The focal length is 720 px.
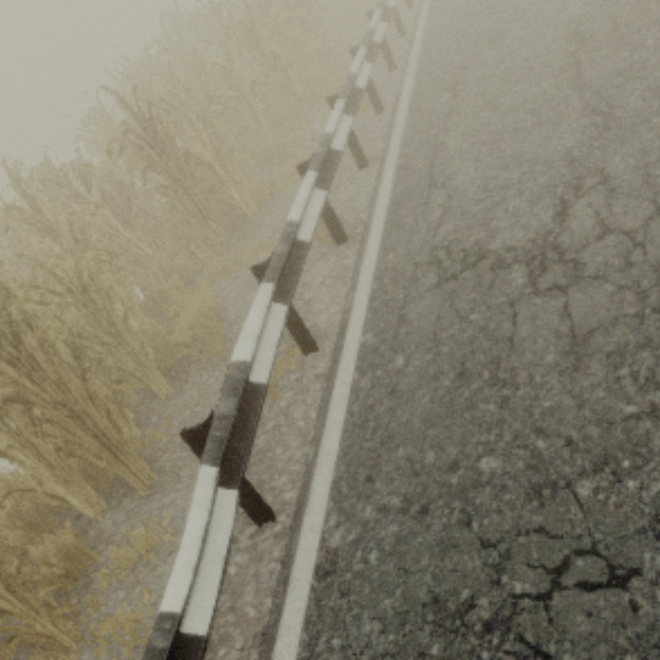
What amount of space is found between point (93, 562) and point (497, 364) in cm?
338

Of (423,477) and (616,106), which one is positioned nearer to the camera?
(423,477)

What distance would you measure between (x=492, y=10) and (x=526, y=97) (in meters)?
4.58

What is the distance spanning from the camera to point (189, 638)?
128 inches

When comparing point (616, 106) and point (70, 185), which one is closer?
point (616, 106)

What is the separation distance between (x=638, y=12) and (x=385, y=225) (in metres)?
4.38

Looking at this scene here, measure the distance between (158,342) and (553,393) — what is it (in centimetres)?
448

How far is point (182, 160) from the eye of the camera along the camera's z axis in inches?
376

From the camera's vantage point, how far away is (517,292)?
540 cm

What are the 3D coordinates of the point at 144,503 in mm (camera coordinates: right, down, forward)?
(-1449, 1424, 5921)

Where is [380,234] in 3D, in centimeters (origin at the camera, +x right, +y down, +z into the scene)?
(56, -90, 762)

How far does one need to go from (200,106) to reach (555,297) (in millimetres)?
9967

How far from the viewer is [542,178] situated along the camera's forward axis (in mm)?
6736

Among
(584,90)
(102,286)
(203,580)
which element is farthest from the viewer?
(584,90)

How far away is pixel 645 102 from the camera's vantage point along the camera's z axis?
697 centimetres

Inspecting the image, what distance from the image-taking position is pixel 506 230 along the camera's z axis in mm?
6292

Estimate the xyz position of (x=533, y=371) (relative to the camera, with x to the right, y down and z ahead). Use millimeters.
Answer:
(1320, 269, 4545)

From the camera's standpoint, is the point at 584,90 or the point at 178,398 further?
the point at 584,90

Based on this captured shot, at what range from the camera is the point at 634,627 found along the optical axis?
9.02 ft

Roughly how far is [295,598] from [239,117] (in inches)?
437

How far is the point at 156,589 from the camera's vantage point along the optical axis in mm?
4967

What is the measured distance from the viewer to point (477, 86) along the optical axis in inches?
386

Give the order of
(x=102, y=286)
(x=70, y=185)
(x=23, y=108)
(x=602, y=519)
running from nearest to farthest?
(x=602, y=519), (x=102, y=286), (x=70, y=185), (x=23, y=108)
